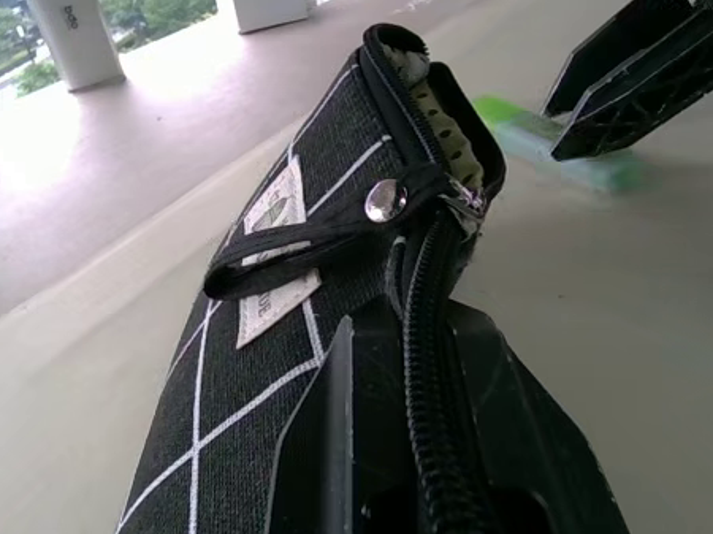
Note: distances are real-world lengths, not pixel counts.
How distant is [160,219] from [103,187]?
0.083 metres

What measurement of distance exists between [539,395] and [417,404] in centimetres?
1.5

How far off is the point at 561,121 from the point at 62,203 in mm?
290

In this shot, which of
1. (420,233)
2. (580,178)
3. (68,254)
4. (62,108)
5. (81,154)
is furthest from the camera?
(62,108)

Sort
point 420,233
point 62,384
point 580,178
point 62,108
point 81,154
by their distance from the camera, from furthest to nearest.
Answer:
point 62,108
point 81,154
point 580,178
point 62,384
point 420,233

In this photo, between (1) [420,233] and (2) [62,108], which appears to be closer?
(1) [420,233]

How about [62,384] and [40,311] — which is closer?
[62,384]

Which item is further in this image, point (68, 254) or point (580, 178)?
point (68, 254)

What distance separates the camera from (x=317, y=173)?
148mm

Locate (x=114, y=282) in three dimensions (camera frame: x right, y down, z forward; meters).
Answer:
(-0.110, 0.007, 0.282)

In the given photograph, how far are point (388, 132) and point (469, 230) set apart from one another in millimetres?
35

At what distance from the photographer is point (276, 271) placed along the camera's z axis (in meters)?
0.138

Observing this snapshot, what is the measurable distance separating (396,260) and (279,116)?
36.0 centimetres

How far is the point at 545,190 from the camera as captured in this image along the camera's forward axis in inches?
10.80

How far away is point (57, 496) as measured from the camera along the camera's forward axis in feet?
0.591

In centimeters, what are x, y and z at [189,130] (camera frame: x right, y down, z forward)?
(-12.1, -9.8, 45.3)

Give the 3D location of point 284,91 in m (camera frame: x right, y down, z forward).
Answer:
(-0.057, -0.137, 0.493)

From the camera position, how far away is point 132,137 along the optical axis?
0.466 meters

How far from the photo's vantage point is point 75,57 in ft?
1.972

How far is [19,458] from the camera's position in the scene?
0.647ft

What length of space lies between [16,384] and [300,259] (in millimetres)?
160

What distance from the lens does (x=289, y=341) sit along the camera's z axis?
4.81 inches

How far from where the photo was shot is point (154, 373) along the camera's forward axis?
0.723 ft
